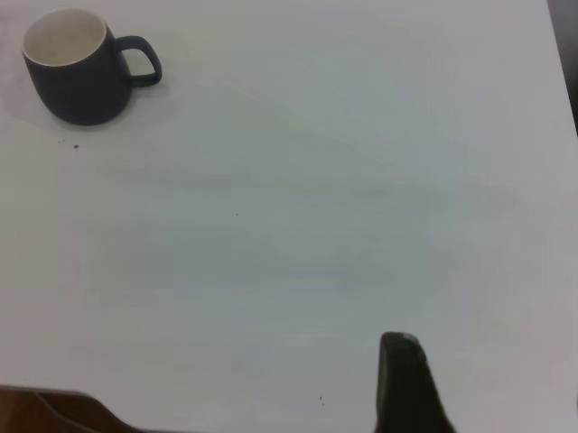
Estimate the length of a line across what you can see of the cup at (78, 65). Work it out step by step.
Physical span ≈ 9.7 cm
Edges: (39, 96), (114, 38)
Apparent span = √((114 − 39)² + (96 − 38)²) = 95 px
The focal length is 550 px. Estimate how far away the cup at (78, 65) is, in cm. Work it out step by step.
Depth = focal length × physical span ÷ apparent span = 550 × 9.7 ÷ 95 = 56.2 cm
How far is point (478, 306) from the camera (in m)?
0.476
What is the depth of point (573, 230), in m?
0.508
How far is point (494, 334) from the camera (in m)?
0.464
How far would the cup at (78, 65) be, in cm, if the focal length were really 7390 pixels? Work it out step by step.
Depth = focal length × physical span ÷ apparent span = 7390 × 9.7 ÷ 95 = 754.6 cm
